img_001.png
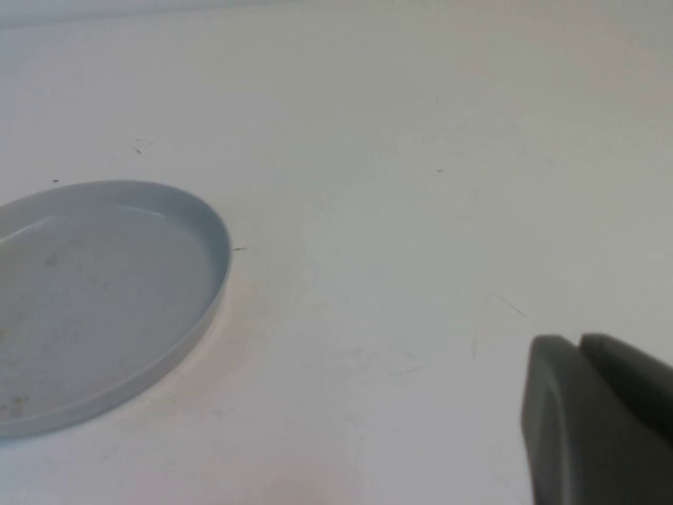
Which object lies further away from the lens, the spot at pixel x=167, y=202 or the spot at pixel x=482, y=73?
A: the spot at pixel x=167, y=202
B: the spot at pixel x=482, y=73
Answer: B
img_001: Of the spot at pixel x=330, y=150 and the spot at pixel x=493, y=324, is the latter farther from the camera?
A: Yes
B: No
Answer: B
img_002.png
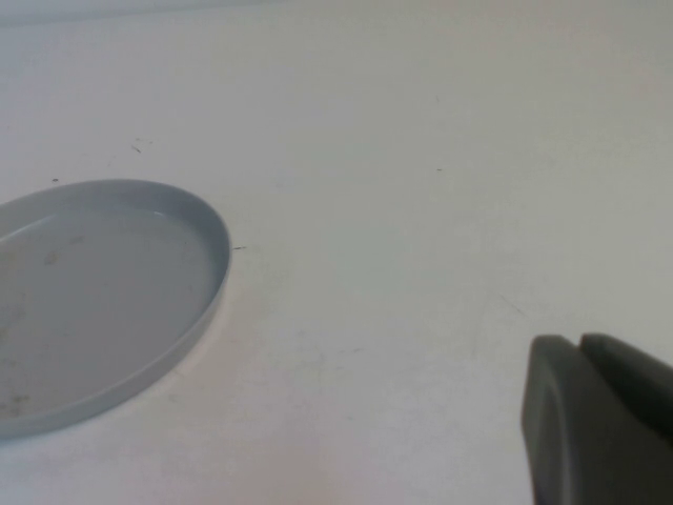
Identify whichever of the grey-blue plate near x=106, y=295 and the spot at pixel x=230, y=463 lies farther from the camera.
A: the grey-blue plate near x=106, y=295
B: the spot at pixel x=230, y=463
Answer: A
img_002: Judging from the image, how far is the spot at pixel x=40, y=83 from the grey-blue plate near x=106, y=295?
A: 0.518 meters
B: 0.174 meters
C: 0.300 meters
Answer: C
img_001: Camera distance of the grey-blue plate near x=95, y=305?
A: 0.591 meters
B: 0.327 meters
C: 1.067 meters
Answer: B
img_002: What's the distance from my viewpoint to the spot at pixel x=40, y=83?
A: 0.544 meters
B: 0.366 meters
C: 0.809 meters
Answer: A
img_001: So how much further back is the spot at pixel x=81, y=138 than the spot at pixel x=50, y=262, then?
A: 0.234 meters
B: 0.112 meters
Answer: B
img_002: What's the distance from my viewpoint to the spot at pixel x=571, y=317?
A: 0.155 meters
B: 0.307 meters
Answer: B
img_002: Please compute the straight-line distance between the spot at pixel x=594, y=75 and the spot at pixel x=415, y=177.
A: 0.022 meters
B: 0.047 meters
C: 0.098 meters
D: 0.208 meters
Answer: D
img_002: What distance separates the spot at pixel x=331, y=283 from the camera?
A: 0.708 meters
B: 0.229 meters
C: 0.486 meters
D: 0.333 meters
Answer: D
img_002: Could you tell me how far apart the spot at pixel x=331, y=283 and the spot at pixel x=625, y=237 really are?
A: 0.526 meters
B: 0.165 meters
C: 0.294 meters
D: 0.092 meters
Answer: B
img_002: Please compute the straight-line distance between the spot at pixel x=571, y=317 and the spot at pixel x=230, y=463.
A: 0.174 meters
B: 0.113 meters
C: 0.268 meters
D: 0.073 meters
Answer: A
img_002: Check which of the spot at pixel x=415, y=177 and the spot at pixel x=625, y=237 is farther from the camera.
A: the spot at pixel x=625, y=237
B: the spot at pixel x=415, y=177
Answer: B
